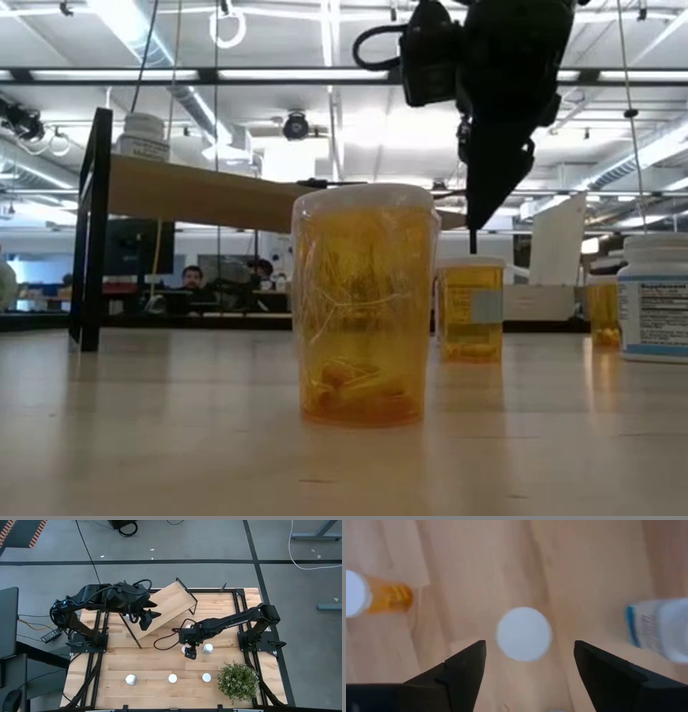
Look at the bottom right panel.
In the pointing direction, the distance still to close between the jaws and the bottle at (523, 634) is 3 cm.
